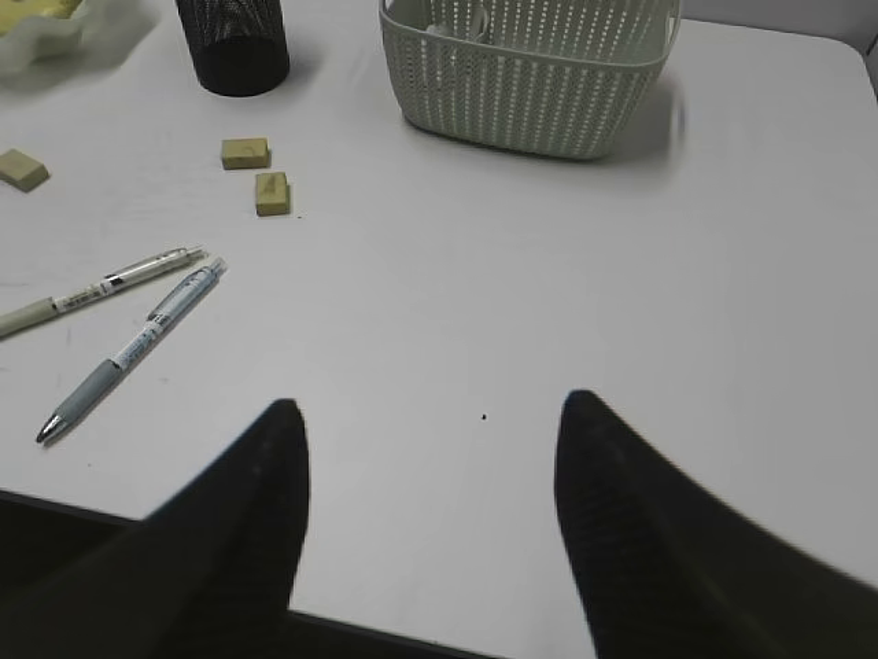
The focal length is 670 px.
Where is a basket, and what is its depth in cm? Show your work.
Location: (535, 76)
Opposite edges: (391, 79), (655, 79)
Size in pixels = 655 - 391 = 264 px
True size ~ 18.5 cm
Depth = focal length * true size / size in pixels = 670 * 18.5 / 264 = 47.0 cm
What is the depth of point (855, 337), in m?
0.415
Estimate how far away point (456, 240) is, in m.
0.456
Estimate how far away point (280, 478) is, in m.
0.099
